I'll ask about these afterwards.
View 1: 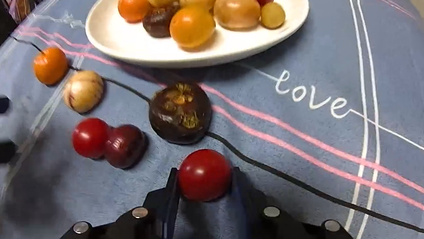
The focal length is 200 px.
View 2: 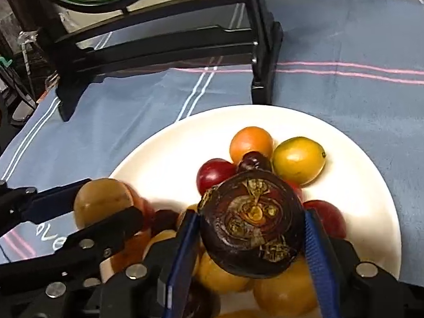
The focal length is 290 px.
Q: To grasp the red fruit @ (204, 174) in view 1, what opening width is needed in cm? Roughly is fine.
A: 3
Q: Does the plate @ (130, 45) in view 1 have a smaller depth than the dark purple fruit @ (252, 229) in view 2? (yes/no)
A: No
